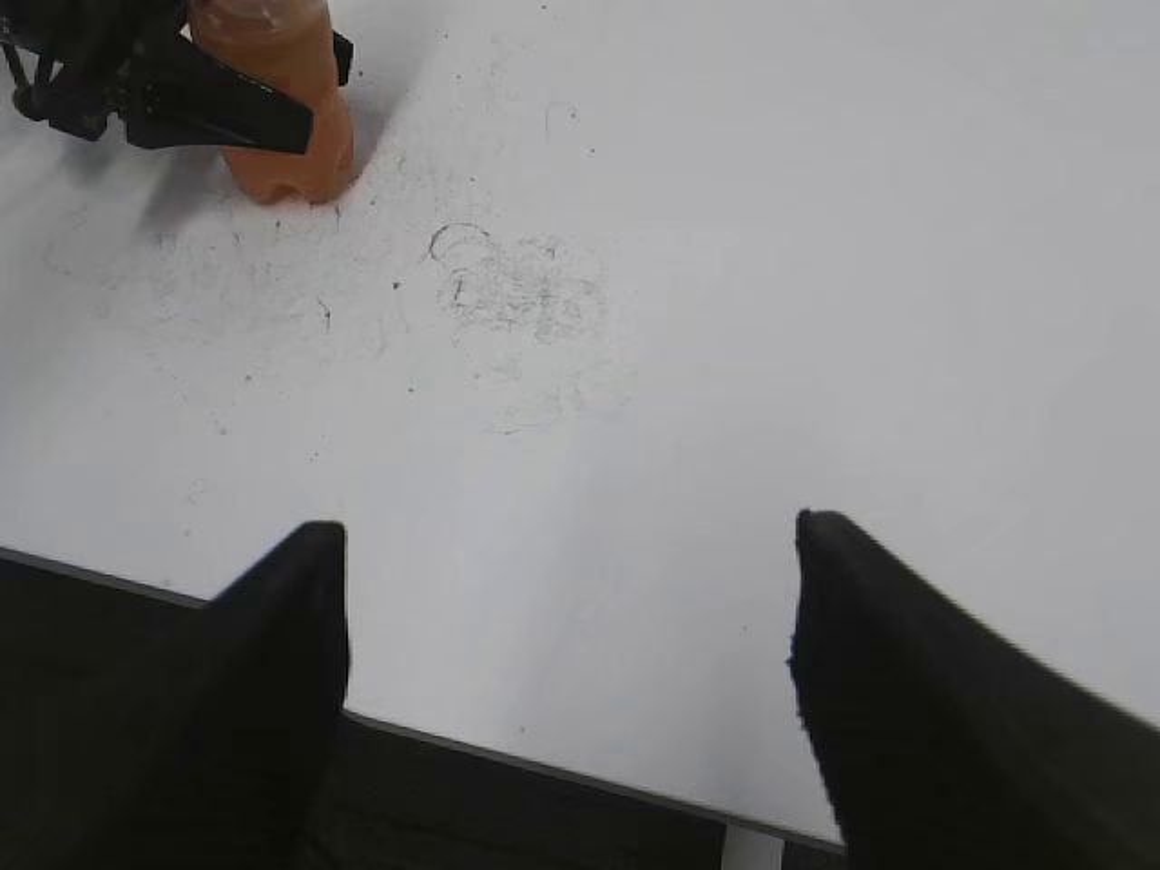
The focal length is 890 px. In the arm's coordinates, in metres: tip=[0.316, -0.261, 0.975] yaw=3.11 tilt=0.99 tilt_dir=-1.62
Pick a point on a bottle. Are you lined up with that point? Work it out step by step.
Bottle: pixel (323, 160)
Where the gripper would land if lowered vertically: (551, 814)
Gap right in the picture ~ -0.106 m
Gap up in the picture ~ 0.276 m
Picture right, in the arm's axes = (cos(yaw), sin(yaw)) = (cos(3.11), sin(3.11)) = (-1.000, 0.032)
Picture up, in the arm's axes = (-sin(yaw), cos(yaw)) = (-0.032, -1.000)
Move = gap right * picture right + gap up * picture up = -0.106 * (-1.000, 0.032) + 0.276 * (-0.032, -1.000) = (0.097, -0.279) m
Target = tip + move = (0.316, -0.261) + (0.097, -0.279) = (0.413, -0.540) m
Length of the move = sqrt(0.097**2 + (-0.279)**2) = 0.295 m
Lined up (within 0.02 m)? 0.295 >= 0.02, so no
